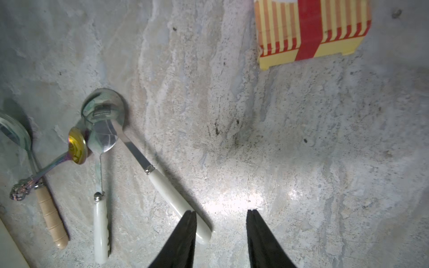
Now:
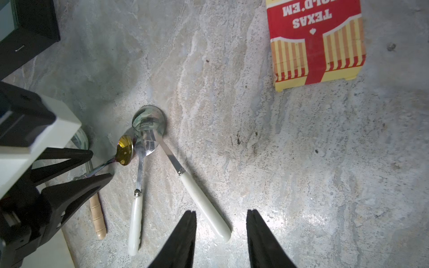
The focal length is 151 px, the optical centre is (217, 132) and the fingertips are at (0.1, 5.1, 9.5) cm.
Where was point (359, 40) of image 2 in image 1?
[364, 0]
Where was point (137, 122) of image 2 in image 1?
[89, 110]
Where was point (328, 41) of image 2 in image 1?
[326, 1]
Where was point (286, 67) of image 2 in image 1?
[273, 37]
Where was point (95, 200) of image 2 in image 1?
[49, 206]
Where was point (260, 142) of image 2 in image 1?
[243, 132]
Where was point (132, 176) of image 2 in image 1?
[92, 176]
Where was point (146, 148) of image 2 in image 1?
[102, 143]
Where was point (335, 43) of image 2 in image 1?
[336, 4]
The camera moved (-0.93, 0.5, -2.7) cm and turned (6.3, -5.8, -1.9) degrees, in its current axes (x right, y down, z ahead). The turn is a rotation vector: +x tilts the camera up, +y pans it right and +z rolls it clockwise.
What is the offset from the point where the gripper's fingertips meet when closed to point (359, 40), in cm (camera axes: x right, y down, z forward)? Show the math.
Same point in image 1: (364, 0)
Lens distortion: small
Without the rotation = (364, 0) rotated by (-6.3, 5.8, 1.9) degrees = (386, 20)
Shift in x = 386 - 359 = 27 px
Pixels from centre = 386 - 217 = 169 px
Depth = (focal length × move right - pixels from centre × move ahead) / shift = (151 × (-0.93) - 169 × (-2.7)) / 27 = (-140.43 - (-456.3)) / 27 = 315.87 / 27 = 11.7 cm
Right of the camera ≈ 11.1 cm
Down from the camera ≈ -6.7 cm
From the fingertips = (right, down, depth) - fingertips = (11.1, -6.7, 11.7) - (0.1, 5.1, 9.5) = (11.0, -11.8, 2.2) cm
Between the fingers? no
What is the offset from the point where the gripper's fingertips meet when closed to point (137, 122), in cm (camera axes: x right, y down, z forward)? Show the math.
Same point in image 1: (89, 110)
Lens distortion: small
Without the rotation = (89, 110) rotated by (-6.3, 5.8, 1.9) degrees = (115, 124)
Shift in x = 115 - 137 = -22 px
Pixels from centre = 115 - 217 = -102 px
Depth = (focal length × move right - pixels from centre × move ahead) / shift = (151 × (-0.93) - (-102) × (-2.7)) / (-22) = (-140.43 - 275.4) / (-22) = -415.83 / (-22) = 18.9 cm
Right of the camera = (x - centre x) × depth / focal length = (137 - 217) × 18.9 / 151 = -10.0 cm
Down from the camera = (y - centre y) × depth / focal length = (122 - 132) × 18.9 / 151 = -1.3 cm
From the fingertips = (right, down, depth) - fingertips = (-10.0, -1.3, 18.9) - (0.1, 5.1, 9.5) = (-10.1, -6.4, 9.4) cm
Between the fingers? no
